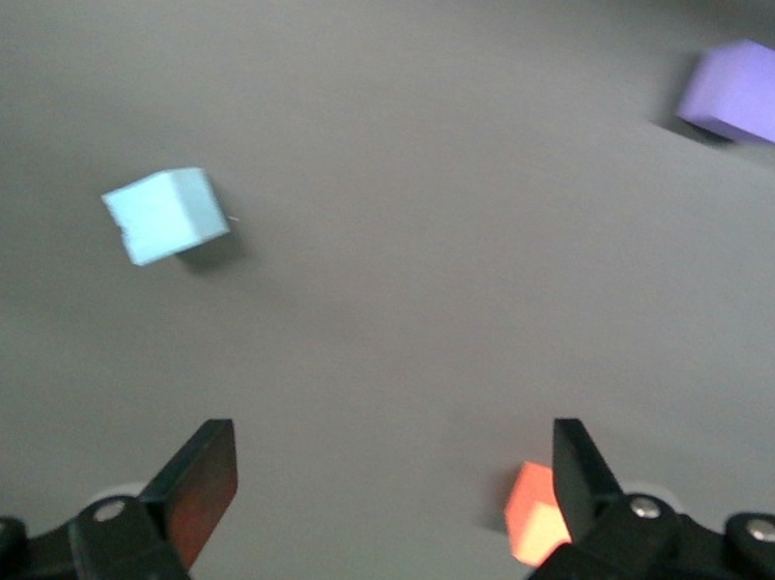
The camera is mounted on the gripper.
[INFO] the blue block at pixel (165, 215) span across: 0.083 metres
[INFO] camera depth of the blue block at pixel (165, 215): 0.432 metres
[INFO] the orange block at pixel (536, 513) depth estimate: 0.478 metres
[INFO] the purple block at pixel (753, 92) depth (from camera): 0.402 metres
